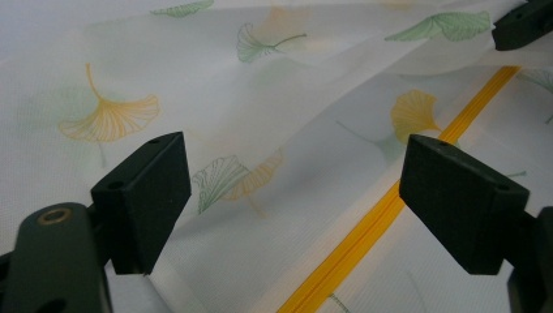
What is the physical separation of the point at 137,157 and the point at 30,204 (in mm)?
103

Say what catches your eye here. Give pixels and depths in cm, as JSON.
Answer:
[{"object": "cloth", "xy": [274, 131], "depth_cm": 18.2}]

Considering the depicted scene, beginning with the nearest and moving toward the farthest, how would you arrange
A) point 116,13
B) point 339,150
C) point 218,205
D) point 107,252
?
point 107,252, point 218,205, point 339,150, point 116,13

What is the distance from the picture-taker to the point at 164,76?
0.665ft

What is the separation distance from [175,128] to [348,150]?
11.0 cm

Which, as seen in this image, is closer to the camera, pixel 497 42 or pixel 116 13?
pixel 497 42

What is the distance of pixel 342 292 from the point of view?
0.13 m

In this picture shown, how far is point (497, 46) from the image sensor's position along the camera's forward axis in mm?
170

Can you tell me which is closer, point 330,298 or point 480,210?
point 480,210

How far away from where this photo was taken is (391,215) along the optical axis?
157 millimetres

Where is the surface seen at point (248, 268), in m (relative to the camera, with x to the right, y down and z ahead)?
(-0.013, 0.053, 0.135)

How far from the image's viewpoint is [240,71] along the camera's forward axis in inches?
8.35

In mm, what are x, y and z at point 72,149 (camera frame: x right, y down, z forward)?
(-118, -4, 162)

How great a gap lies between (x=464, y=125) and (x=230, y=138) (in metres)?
0.17

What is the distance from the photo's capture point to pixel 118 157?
0.16 meters

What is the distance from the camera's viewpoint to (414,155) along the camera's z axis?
0.327 ft

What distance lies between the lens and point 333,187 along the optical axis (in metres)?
0.16

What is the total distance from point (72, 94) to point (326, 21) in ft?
0.68
